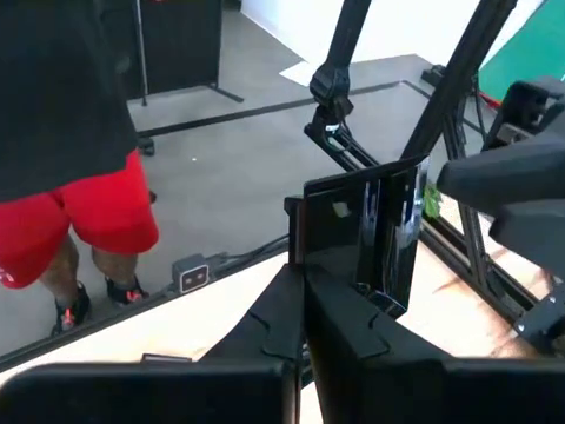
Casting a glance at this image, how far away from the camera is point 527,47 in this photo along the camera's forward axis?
2.860m

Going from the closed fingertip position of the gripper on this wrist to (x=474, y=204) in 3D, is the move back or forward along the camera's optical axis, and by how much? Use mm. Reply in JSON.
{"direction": "forward", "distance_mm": 40}

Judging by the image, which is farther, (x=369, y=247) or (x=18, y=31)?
(x=18, y=31)

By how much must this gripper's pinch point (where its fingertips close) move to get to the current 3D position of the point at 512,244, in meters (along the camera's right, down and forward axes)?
(0.064, -0.008, 0.009)

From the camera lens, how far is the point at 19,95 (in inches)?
23.14

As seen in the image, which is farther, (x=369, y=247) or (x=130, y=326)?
(x=130, y=326)

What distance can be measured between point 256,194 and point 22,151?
142.9 cm

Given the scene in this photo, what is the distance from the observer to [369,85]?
3.271 meters

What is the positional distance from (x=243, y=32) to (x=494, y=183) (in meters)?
3.877

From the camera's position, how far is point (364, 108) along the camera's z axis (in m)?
2.967

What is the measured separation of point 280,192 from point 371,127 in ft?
3.540

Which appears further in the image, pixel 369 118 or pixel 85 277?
pixel 369 118

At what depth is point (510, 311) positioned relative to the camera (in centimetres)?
63.9

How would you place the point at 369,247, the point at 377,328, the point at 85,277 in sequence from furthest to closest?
the point at 85,277
the point at 369,247
the point at 377,328

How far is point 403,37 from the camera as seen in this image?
3.466m

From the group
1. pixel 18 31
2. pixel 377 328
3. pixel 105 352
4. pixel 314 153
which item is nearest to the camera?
pixel 377 328

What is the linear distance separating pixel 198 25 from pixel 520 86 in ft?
8.456

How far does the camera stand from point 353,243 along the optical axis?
122 mm

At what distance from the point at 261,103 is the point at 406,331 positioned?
9.129 feet

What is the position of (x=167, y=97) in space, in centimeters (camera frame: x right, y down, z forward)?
(-77.9, -77.8, 255.5)

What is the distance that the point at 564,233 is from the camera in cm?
11.6

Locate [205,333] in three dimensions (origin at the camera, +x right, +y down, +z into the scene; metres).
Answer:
(-0.107, 0.168, 0.523)

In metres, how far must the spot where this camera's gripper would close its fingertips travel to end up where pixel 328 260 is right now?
0.013

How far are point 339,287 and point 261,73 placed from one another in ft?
10.469

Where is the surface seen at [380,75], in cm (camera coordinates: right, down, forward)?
(89.0, -123.4, 348.3)

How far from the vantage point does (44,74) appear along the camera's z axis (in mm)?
594

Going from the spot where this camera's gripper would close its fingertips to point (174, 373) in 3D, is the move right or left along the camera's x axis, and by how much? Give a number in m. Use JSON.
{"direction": "left", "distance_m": 0.017}
